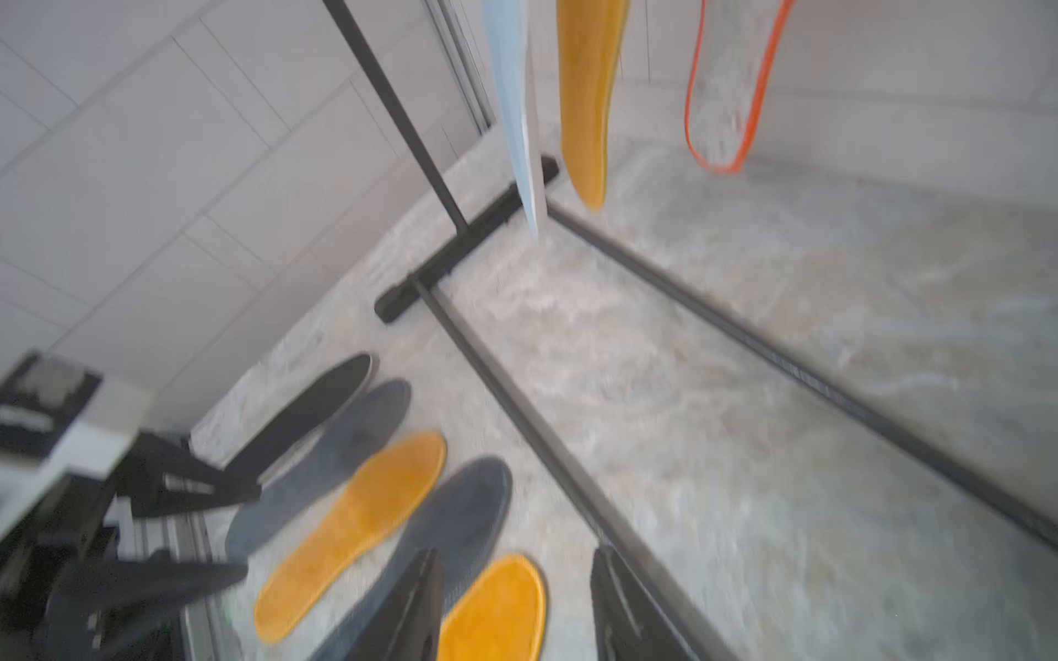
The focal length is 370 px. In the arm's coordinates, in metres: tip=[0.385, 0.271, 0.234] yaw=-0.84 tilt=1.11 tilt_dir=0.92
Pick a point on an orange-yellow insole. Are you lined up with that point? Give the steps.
Orange-yellow insole: pixel (394, 478)
Spot straight below the gripper: (622, 605)
Gap right in the image: about -0.215 m
Gap up in the image: about 0.105 m
Image right, in the arm's axes = (cos(yaw), sin(yaw)) = (cos(-0.84), sin(-0.84)) = (0.667, -0.745)
Image up, in the arm's axes = (-sin(yaw), cos(yaw)) = (0.745, 0.667)
Move = gap right * image right + gap up * image up = -0.215 * (0.667, -0.745) + 0.105 * (0.745, 0.667) = (-0.065, 0.230) m
New position = tip + move = (0.385, 0.271) + (-0.065, 0.230) = (0.320, 0.501) m
Distance to move = sqrt((-0.065)^2 + 0.230^2) = 0.239 m
Lined up (within 0.02 m)? 0.239 >= 0.02, so no
